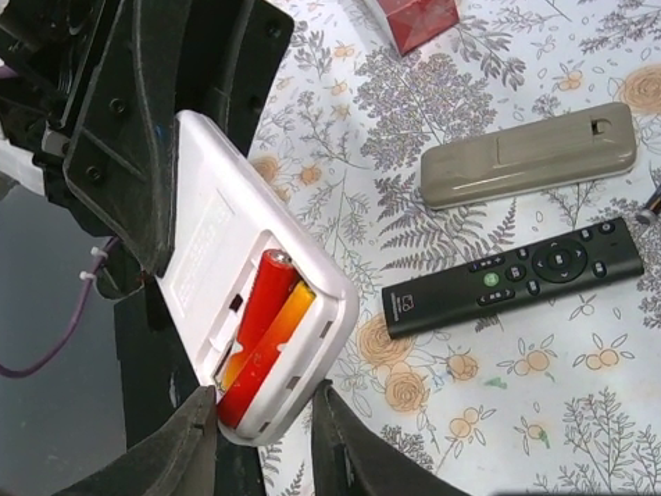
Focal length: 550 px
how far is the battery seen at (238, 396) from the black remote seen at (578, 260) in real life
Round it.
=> 10 in
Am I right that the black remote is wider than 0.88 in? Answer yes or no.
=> yes
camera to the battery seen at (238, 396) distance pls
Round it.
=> 6 in
